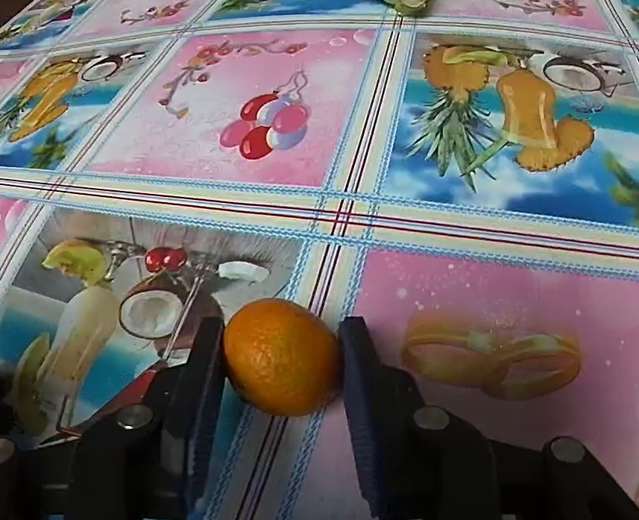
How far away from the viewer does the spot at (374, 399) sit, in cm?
8.9 cm.
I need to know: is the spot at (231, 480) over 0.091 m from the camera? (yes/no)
Yes.
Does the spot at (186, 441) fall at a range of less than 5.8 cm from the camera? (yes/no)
No.
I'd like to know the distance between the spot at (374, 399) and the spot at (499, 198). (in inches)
3.8 in.
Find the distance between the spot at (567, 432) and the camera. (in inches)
4.2 in.
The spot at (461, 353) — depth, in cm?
12.5 cm.
